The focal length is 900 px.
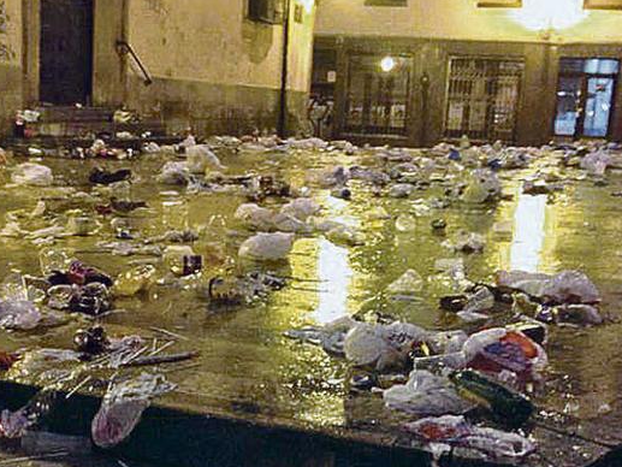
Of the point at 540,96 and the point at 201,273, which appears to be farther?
the point at 540,96

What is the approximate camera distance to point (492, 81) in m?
25.1

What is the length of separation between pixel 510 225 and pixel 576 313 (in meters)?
2.91

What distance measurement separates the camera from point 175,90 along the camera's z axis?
1592 cm

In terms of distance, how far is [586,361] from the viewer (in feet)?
10.3

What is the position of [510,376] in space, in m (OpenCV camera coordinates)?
(0.61, 0.44, 2.81)

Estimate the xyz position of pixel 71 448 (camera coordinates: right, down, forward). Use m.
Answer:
(-0.67, 0.60, 2.46)

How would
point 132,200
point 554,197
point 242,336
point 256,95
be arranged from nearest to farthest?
point 242,336 → point 132,200 → point 554,197 → point 256,95

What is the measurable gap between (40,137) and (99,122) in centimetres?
166

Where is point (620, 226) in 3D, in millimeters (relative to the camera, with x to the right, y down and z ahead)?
(2262, -46, 6875)

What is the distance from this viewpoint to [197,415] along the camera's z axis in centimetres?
239

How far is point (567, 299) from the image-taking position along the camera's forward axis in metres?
3.94

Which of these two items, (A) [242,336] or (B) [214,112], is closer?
(A) [242,336]

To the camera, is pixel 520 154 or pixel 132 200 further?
pixel 520 154

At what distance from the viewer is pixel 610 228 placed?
678cm

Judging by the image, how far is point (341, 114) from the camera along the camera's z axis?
25900 millimetres

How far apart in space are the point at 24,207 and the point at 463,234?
3.04 metres

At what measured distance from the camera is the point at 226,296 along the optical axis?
3.78 metres

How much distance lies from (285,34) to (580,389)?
726 inches

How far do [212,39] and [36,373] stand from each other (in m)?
15.2

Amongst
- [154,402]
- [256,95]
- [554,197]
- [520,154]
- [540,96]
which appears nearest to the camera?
[154,402]

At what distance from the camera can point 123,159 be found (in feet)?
36.3

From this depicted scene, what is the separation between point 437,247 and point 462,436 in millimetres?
3183
